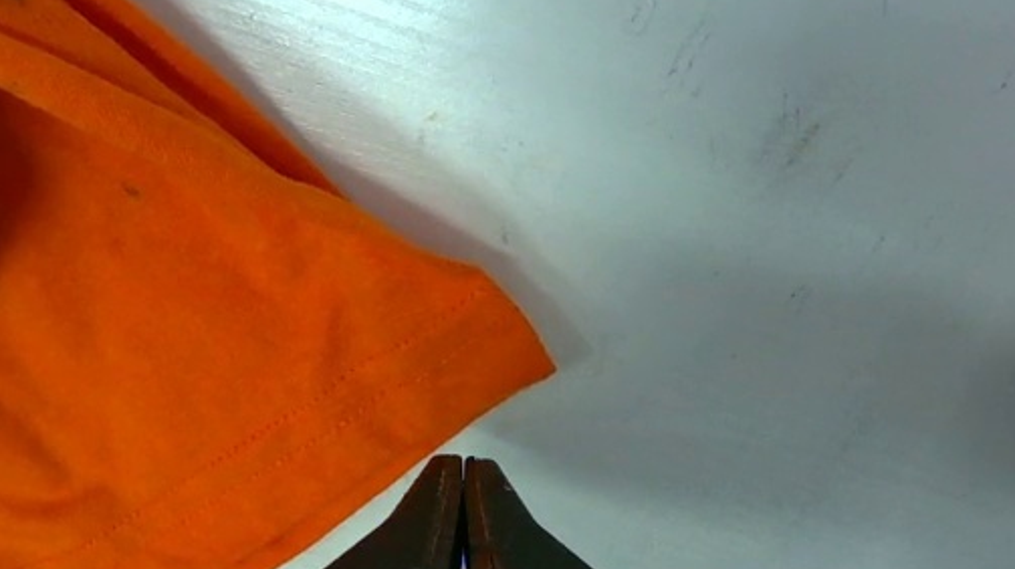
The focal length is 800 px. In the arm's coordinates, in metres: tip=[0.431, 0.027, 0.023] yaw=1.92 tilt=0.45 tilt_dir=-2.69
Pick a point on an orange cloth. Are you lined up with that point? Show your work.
Orange cloth: pixel (130, 356)
Spot straight below the gripper: (464, 441)
Gap right in the image ~ -0.066 m
Gap up in the image ~ 0.018 m
Image right, in the arm's axes = (cos(yaw), sin(yaw)) = (cos(1.92), sin(1.92)) = (-0.342, 0.940)
Image up, in the arm's axes = (-sin(yaw), cos(yaw)) = (-0.940, -0.342)
Move = gap right * image right + gap up * image up = -0.066 * (-0.342, 0.940) + 0.018 * (-0.940, -0.342) = (0.006, -0.068) m
New position = tip + move = (0.431, 0.027) + (0.006, -0.068) = (0.437, -0.041) m
Distance to move = sqrt(0.006**2 + (-0.068)**2) = 0.068 m
Lined up (within 0.02 m)? 0.068 >= 0.02, so no
